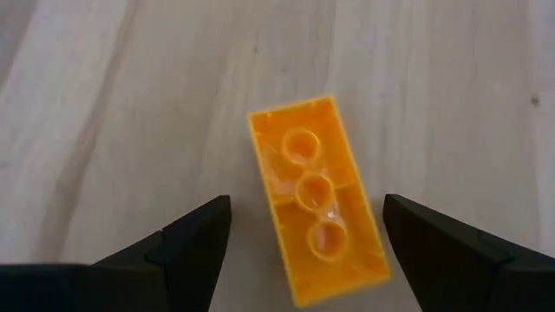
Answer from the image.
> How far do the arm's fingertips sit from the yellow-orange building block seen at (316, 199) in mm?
15
